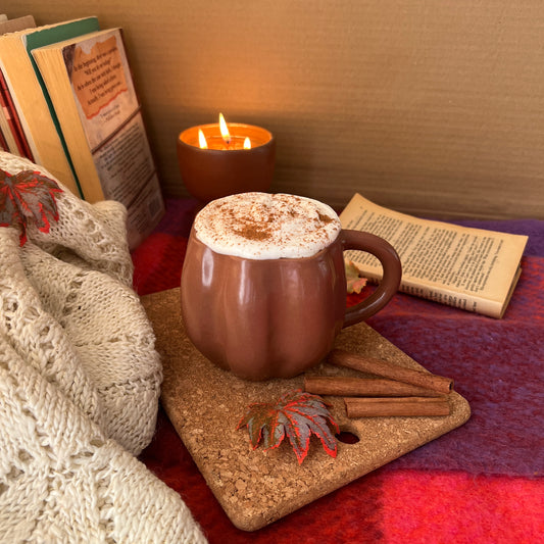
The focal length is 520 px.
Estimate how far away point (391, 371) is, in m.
0.435
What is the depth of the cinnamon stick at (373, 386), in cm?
42.1
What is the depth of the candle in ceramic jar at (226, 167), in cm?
60.8
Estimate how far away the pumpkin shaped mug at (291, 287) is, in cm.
39.4
